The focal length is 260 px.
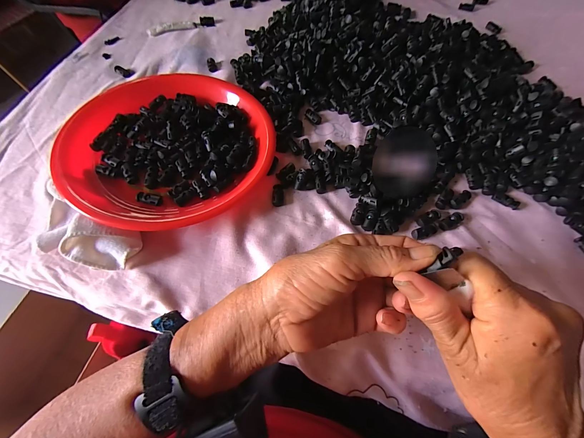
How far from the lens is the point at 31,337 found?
1.968 ft

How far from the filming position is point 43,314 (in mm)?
615

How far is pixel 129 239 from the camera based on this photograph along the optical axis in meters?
0.279

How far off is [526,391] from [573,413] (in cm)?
3.5

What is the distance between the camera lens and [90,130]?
33.3 cm

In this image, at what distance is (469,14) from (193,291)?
688 mm

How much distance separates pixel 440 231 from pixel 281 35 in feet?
1.352

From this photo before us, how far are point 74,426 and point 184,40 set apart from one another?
548mm

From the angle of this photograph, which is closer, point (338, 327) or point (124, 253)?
point (338, 327)

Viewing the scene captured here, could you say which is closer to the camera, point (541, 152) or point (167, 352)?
point (167, 352)

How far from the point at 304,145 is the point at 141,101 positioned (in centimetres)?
24.0

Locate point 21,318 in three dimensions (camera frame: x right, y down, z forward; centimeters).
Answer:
(-60.5, 22.4, 58.2)

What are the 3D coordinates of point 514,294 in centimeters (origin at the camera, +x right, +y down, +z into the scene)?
(12.3, 4.2, 14.4)

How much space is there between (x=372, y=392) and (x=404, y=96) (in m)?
0.368

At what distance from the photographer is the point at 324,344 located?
0.187m

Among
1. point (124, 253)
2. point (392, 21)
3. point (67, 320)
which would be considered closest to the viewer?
point (124, 253)

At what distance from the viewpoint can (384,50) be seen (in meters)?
0.375

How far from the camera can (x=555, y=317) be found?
0.137 meters

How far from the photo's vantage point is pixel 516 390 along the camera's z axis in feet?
0.460

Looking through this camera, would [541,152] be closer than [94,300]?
No

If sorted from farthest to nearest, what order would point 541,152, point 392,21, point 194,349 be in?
point 392,21 → point 541,152 → point 194,349

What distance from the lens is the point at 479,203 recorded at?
318 millimetres

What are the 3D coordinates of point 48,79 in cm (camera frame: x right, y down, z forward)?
(-39.5, -22.7, 42.1)
